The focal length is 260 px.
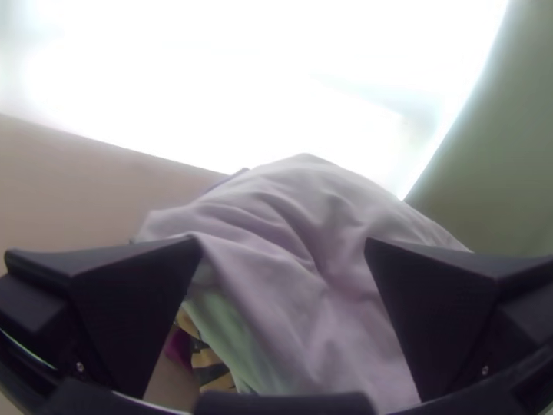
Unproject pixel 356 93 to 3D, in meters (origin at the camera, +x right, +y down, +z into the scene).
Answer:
(0.171, -0.240, 0.506)

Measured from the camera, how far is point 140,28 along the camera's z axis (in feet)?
1.374

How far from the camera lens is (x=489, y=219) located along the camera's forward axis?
17.73 inches

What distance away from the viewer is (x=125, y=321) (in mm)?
58

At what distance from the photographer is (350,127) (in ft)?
1.849

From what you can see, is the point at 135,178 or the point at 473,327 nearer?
the point at 473,327

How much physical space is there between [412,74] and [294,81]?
263mm

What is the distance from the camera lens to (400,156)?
61.0cm

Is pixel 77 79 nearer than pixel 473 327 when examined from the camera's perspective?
No

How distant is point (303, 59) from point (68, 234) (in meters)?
0.509

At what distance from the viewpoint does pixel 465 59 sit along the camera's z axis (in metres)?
0.414

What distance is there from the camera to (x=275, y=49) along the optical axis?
1.491 ft

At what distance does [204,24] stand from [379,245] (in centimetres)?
53.3

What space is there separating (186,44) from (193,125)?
0.632 feet

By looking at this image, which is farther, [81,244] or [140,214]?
[140,214]

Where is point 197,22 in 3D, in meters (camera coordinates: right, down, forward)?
(-0.164, -0.365, 0.418)

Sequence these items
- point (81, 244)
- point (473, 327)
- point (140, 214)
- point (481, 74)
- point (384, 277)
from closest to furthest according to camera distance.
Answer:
point (473, 327) → point (384, 277) → point (81, 244) → point (140, 214) → point (481, 74)

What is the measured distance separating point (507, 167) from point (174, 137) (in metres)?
0.776

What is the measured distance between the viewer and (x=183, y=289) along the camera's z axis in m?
0.093

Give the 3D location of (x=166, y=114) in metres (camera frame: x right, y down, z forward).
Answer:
(-0.263, -0.212, 0.557)

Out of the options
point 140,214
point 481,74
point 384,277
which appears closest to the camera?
point 384,277

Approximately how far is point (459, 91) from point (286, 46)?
16.65 inches

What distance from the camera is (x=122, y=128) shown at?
573mm
